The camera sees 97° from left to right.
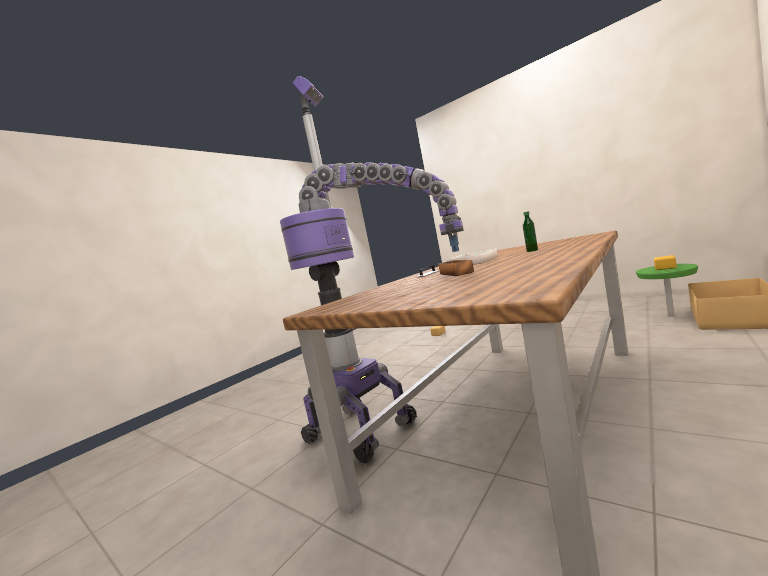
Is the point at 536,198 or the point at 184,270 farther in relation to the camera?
the point at 536,198

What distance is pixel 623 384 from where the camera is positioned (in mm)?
1844

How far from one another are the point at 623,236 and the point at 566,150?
3.494 ft

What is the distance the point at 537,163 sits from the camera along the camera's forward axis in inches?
148.49

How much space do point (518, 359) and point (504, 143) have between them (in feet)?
8.73

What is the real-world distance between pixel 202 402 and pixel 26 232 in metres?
1.84

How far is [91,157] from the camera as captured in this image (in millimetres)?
2887

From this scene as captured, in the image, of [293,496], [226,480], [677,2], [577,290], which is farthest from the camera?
[677,2]

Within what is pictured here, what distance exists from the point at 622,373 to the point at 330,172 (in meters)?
1.98

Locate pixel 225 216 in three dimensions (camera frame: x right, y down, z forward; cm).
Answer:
(-175.2, -79.1, 375.7)

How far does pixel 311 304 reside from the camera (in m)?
4.58

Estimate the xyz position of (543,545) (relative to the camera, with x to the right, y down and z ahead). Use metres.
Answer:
(0.483, 0.780, 1.029)

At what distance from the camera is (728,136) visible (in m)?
2.87

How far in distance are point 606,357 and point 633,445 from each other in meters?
0.97

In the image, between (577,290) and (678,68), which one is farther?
(678,68)

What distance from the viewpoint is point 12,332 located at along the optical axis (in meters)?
2.44

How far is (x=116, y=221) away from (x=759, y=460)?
4.23 metres

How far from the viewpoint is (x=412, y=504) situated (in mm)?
1300

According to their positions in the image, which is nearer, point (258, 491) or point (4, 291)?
point (258, 491)

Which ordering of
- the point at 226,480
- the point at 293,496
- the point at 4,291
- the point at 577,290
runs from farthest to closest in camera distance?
the point at 4,291
the point at 226,480
the point at 293,496
the point at 577,290

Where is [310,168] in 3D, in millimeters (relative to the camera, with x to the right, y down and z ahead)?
(-1037, -1686, 4793)

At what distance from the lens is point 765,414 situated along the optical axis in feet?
4.56

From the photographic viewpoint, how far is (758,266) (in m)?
2.93
